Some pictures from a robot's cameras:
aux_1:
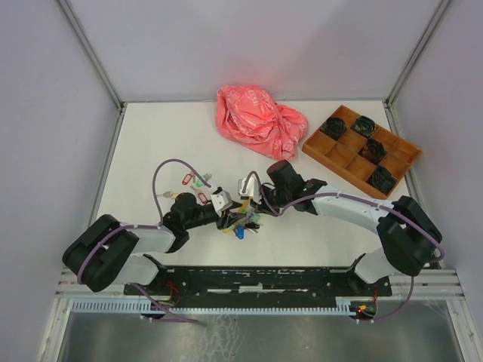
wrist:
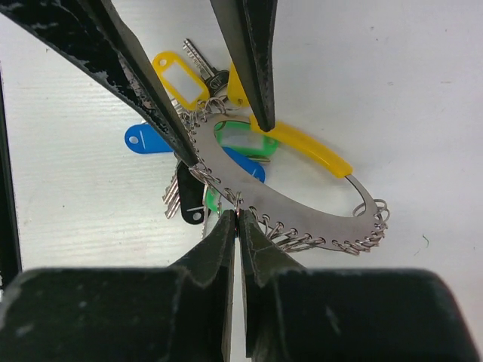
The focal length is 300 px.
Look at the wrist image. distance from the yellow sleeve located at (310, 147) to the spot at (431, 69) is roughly 11.4 centimeters
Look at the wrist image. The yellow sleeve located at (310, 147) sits 20.6 centimeters from the camera.
